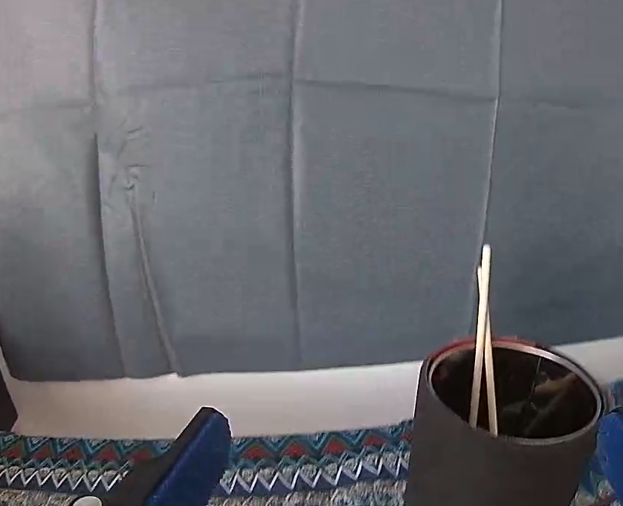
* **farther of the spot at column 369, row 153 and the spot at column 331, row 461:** the spot at column 369, row 153
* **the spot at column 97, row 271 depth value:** 45.5 cm
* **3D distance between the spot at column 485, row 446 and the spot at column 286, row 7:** 39.4 cm
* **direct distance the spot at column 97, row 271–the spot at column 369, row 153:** 30.9 cm
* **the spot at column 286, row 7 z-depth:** 38.9 cm
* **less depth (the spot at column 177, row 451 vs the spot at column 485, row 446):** the spot at column 177, row 451
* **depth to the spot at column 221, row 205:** 44.3 cm
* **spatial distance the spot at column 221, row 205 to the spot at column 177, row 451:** 36.8 cm
